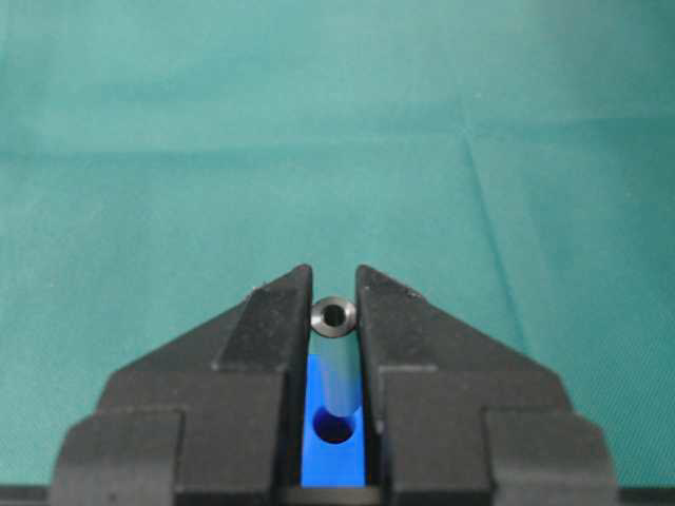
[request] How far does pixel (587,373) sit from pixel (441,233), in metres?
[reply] 0.087 metres
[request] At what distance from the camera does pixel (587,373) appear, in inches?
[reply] 10.8 inches
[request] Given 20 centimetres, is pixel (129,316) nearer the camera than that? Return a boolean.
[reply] false
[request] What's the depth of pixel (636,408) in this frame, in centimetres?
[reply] 26.6 centimetres
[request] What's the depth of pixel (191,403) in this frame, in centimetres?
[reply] 8.6 centimetres
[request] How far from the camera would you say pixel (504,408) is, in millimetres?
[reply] 85 millimetres
